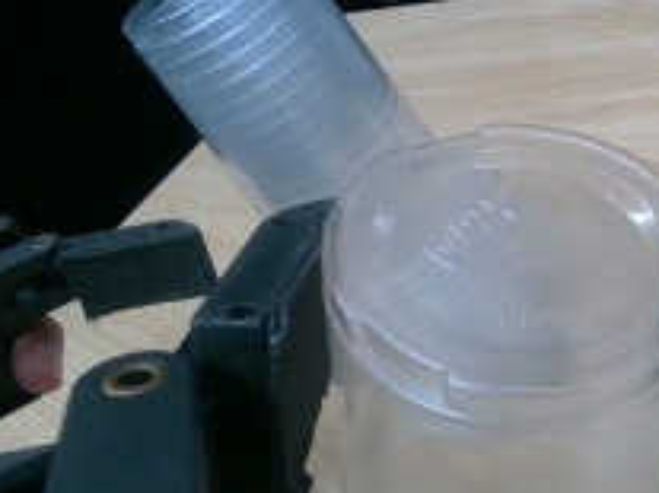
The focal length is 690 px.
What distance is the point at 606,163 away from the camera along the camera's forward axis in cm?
9.2

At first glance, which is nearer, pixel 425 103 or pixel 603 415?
pixel 603 415

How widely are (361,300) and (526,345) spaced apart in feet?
0.066

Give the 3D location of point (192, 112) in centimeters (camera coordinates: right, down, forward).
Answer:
(-3.6, -3.6, 19.2)

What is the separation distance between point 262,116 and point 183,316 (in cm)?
27.1

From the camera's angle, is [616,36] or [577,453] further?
[616,36]

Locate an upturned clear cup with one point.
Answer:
(501, 322)

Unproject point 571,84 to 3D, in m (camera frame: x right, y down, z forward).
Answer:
(0.140, -0.094, 0.384)

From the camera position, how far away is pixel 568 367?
0.074 m

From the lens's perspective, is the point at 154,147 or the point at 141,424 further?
the point at 154,147

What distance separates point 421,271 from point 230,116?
0.113 m

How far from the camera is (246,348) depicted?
0.241 ft

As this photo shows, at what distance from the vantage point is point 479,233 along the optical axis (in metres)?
0.089

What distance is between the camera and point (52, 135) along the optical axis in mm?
1264

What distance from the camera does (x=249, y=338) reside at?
73 millimetres

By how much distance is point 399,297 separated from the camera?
0.083 m

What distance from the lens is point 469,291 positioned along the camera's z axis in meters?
0.083

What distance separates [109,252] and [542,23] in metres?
0.352
